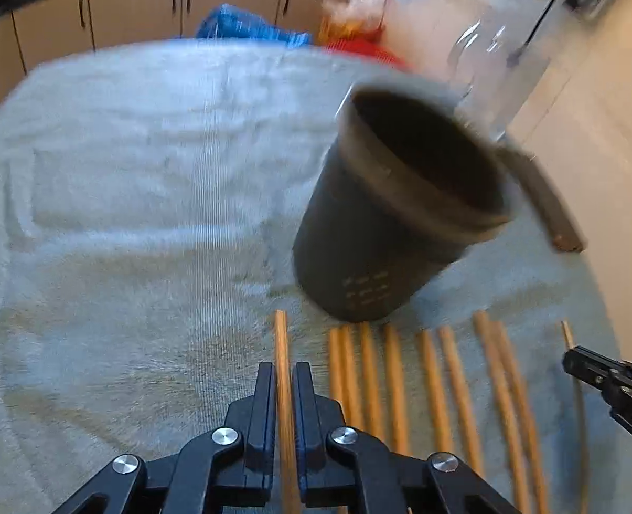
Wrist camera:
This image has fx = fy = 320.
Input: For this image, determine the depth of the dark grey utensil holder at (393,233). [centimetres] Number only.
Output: 12
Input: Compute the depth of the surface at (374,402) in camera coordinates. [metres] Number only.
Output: 0.15
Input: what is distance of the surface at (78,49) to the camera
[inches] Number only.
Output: 33
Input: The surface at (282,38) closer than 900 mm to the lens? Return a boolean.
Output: true
